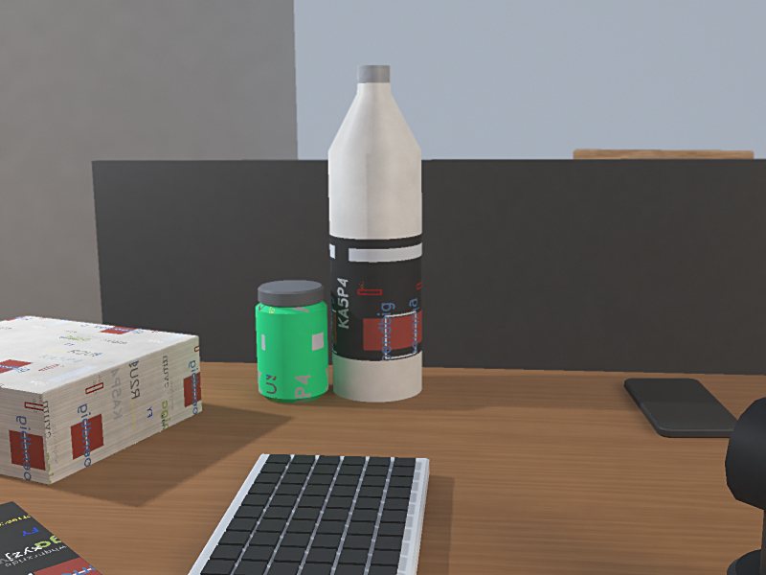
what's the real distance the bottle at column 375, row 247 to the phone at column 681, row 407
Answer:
About 30.9 cm apart.
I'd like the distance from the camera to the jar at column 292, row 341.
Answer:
Approximately 88.5 cm.
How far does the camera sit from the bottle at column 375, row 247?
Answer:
Depth: 87.5 cm.
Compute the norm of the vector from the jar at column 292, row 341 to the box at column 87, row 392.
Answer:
Looks like 20.6 cm.
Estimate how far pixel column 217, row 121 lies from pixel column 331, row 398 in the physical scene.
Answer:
About 417.1 cm, straight-line.
